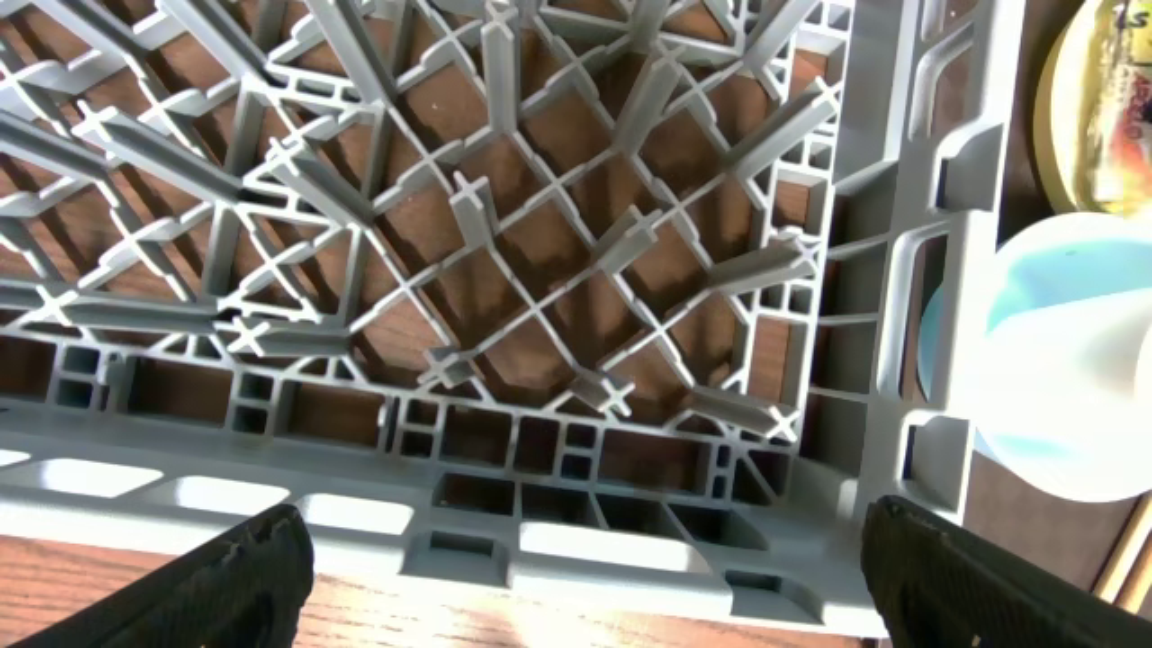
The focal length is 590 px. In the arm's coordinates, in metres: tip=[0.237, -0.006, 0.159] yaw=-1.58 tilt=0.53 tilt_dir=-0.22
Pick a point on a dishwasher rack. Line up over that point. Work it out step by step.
Dishwasher rack: at (539, 270)
Going straight down, the gripper lands at: (531, 423)
Gap right in the image ≈ 0.002 m
Gap up in the image ≈ 0.068 m
Image right, in the arm's axes = (cos(yaw), sin(yaw)) = (cos(-1.58), sin(-1.58)) = (-0.009, -1.000)
Image up, in the arm's axes = (-sin(yaw), cos(yaw)) = (1.000, -0.009)
Move = gap right × image right + gap up × image up = 0.002 × (-0.009, -1.000) + 0.068 × (1.000, -0.009) = (0.068, -0.003) m
Goal = tip + move = (0.237, -0.006) + (0.068, -0.003) = (0.305, -0.009) m
Distance to move = √(0.068² + (-0.003)²) = 0.068 m
Lined up before moving (within 0.02 m)? 0.068 ≥ 0.02, so no
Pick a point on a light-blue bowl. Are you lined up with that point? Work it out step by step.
Light-blue bowl: at (1062, 342)
Going straight down, the gripper lands at: (531, 423)
Gap right in the image ≈ 0.202 m
Gap up in the image ≈ 0.037 m
Image right, in the arm's axes = (cos(yaw), sin(yaw)) = (cos(-1.58), sin(-1.58)) = (-0.009, -1.000)
Image up, in the arm's axes = (-sin(yaw), cos(yaw)) = (1.000, -0.009)
Move = gap right × image right + gap up × image up = 0.202 × (-0.009, -1.000) + 0.037 × (1.000, -0.009) = (0.035, -0.202) m
Goal = tip + move = (0.237, -0.006) + (0.035, -0.202) = (0.272, -0.208) m
Distance to move = √(0.035² + (-0.202)²) = 0.205 m
Lined up (within 0.02 m)? 0.205 ≥ 0.02, so no
